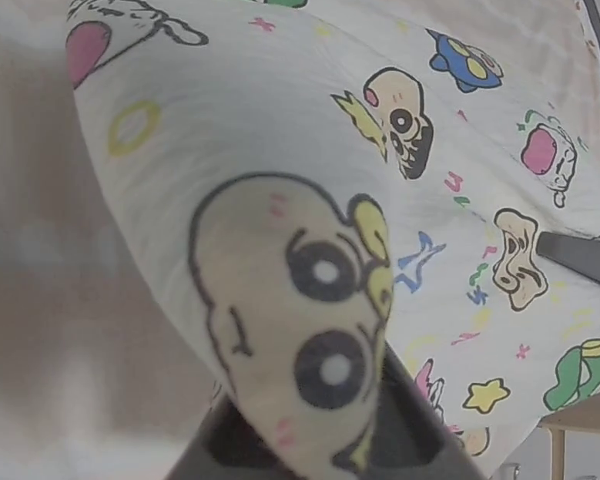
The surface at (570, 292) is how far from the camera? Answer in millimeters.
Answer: 171
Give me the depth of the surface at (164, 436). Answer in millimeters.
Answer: 154
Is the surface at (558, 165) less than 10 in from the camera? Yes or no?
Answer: Yes
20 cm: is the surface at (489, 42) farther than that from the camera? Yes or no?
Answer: Yes
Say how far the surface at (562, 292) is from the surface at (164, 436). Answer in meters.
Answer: 0.178
